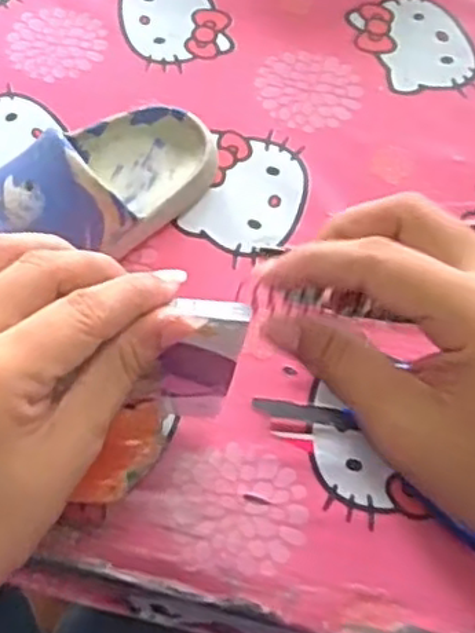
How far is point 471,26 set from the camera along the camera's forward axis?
526 mm

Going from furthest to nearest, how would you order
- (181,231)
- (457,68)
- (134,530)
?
1. (457,68)
2. (181,231)
3. (134,530)

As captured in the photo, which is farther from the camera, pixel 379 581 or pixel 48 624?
pixel 48 624

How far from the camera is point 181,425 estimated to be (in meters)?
0.41

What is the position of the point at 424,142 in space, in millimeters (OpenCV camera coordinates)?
(116, -109, 485)

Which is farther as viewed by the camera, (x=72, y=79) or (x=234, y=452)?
(x=72, y=79)

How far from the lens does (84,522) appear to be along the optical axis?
396mm

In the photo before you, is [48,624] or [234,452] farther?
[48,624]

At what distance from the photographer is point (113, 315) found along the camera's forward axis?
25.0 centimetres

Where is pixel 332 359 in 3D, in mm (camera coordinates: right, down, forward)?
(31, 13, 273)

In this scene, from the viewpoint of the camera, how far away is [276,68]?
496 mm

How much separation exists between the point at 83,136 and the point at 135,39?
0.315 feet

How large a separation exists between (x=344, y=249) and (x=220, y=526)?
196 mm

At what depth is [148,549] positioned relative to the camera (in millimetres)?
394

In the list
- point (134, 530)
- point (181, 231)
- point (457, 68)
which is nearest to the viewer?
point (134, 530)

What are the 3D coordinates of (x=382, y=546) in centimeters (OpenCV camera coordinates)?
(6.6, 10.6, 40.7)

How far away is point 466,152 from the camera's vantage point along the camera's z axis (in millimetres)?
486

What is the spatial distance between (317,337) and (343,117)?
0.828 ft

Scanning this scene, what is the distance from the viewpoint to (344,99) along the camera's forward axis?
49.2 centimetres

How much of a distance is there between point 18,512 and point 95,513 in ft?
0.52

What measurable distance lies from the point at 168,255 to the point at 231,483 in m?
0.13

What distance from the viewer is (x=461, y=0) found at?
532 millimetres

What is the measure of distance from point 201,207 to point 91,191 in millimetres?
89
